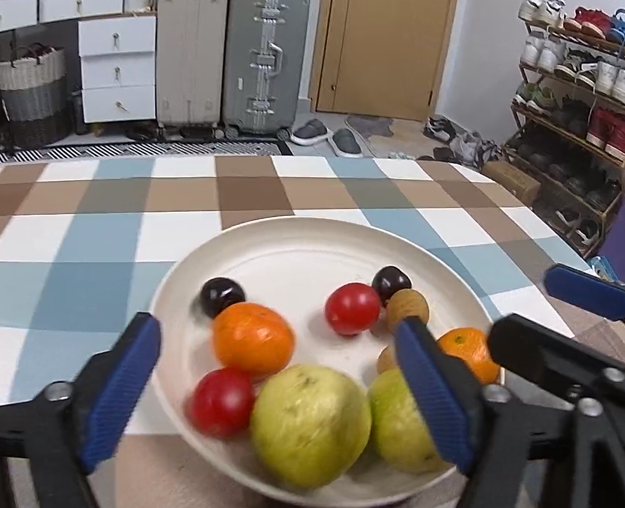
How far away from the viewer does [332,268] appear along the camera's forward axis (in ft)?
0.834

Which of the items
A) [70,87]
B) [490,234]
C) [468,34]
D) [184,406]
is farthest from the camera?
[468,34]

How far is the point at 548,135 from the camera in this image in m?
1.399

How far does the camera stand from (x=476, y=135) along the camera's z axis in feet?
6.068

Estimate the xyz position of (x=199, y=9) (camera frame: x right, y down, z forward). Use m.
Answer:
(-0.431, -0.963, 1.135)

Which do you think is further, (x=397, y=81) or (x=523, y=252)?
(x=397, y=81)

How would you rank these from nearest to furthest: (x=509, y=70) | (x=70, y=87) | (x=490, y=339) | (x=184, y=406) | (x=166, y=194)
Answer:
(x=490, y=339) < (x=184, y=406) < (x=166, y=194) < (x=70, y=87) < (x=509, y=70)

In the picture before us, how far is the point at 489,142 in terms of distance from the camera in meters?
1.741

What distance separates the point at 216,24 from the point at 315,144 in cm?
69.4

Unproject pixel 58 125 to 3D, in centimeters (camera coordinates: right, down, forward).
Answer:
(-112.7, -55.5, 124.3)

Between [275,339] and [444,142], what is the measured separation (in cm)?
208.9

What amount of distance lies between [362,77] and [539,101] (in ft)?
3.632

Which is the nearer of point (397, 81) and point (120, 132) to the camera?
point (120, 132)

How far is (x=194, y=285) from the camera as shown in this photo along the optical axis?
0.678 ft

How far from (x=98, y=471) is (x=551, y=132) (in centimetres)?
191.3

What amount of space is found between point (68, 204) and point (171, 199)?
3.89 inches

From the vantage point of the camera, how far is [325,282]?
0.244m

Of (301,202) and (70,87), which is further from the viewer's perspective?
(70,87)

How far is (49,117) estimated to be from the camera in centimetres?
118.2

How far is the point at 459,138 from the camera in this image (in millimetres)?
1866

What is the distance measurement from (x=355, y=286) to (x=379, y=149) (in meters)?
1.612

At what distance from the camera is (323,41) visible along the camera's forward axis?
1796mm

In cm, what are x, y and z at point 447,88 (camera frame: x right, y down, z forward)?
(95.1, -109.8, 216.6)
